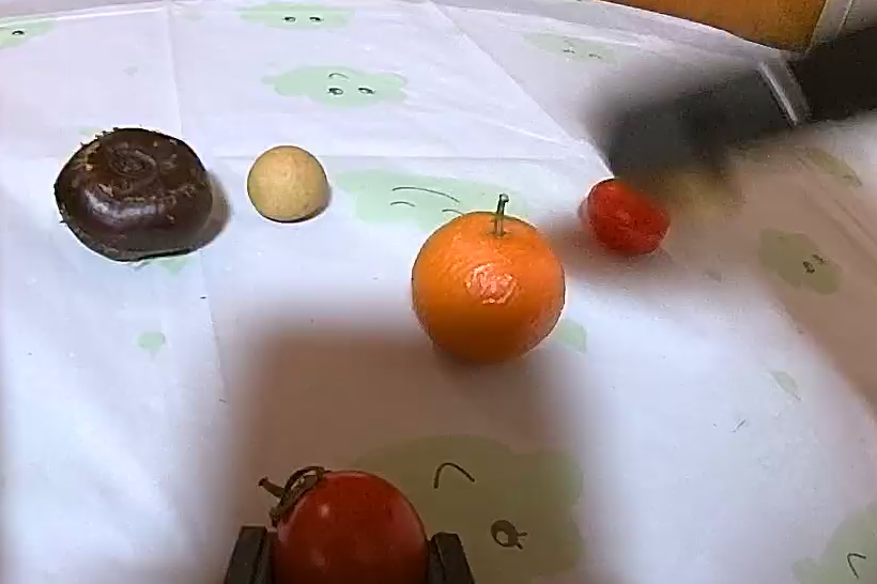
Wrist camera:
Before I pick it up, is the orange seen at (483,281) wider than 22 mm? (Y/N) Y
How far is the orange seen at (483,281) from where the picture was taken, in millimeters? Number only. 153
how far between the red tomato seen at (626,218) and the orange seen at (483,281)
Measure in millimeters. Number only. 94
